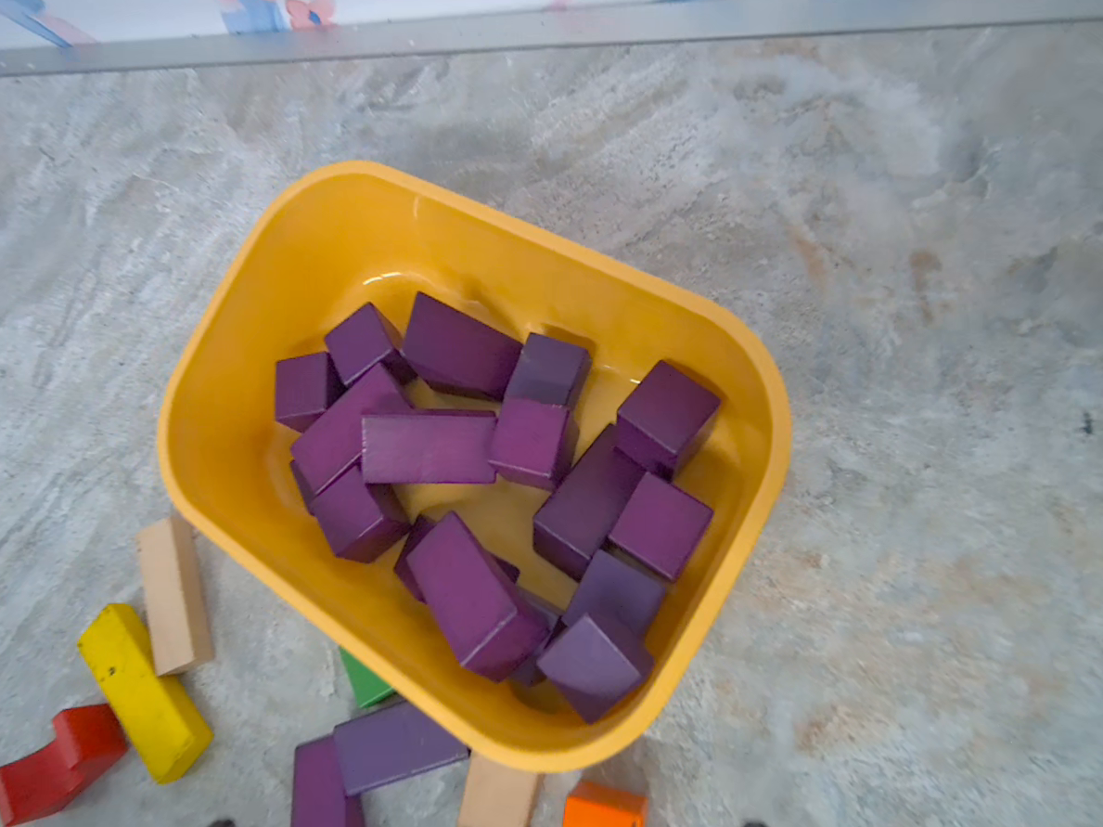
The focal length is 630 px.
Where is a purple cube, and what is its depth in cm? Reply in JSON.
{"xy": [463, 355], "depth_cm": 27.2}
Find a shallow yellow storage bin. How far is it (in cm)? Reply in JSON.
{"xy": [365, 235], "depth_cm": 29.3}
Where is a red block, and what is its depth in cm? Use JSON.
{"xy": [36, 784], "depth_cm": 30.8}
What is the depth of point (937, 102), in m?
0.262
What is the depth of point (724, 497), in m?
0.238
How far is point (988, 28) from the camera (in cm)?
26.4
